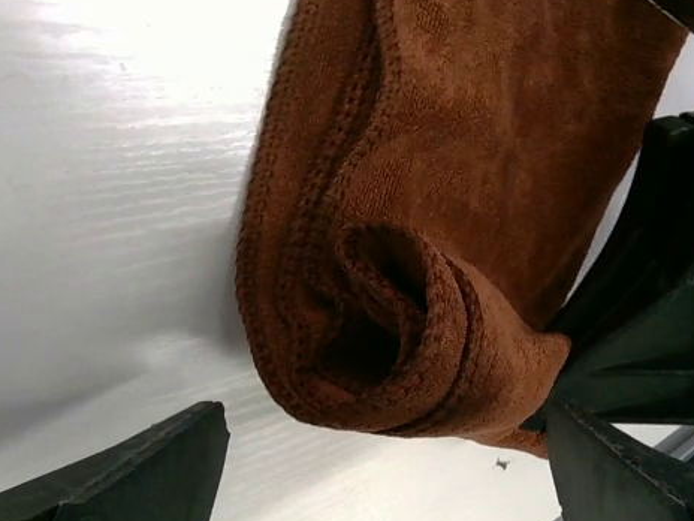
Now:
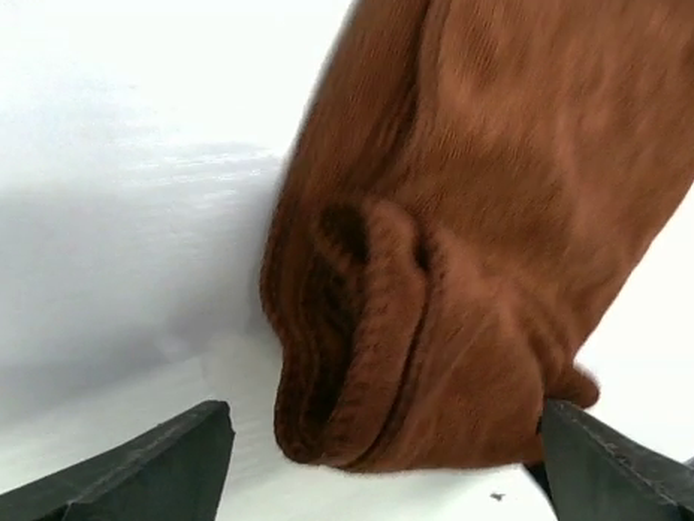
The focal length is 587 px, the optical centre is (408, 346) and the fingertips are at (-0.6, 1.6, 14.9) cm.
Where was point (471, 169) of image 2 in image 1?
[437, 122]
